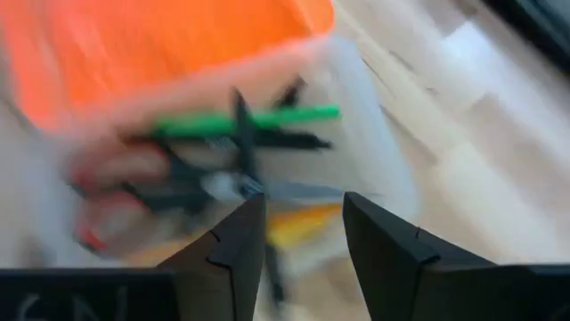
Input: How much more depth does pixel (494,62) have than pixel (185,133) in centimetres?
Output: 3 cm.
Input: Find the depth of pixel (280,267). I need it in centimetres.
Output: 20 cm.
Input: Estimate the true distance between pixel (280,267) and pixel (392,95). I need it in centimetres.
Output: 15 cm.
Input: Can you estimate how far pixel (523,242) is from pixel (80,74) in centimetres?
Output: 35 cm.
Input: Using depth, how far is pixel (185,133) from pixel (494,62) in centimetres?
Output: 25 cm.
